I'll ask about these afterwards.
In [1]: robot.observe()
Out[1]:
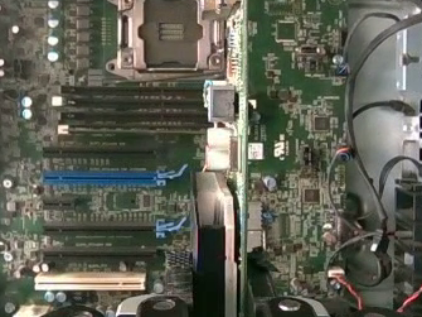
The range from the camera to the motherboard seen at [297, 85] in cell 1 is 39.8 centimeters.
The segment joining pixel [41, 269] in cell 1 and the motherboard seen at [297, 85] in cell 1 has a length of 25.0 centimeters.
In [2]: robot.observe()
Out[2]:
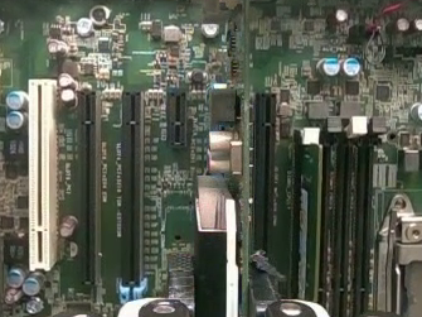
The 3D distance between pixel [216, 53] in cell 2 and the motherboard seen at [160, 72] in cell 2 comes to 2.8 centimeters.
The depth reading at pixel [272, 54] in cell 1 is 39.5 centimeters.
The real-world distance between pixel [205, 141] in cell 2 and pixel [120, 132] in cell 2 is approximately 4.0 centimeters.
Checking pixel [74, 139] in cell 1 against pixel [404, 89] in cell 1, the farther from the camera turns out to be pixel [74, 139] in cell 1.
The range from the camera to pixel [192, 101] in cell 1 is 39.0 centimeters.
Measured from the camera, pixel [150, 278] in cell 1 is 40.4 centimeters away.
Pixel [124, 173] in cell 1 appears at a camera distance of 39.4 centimeters.
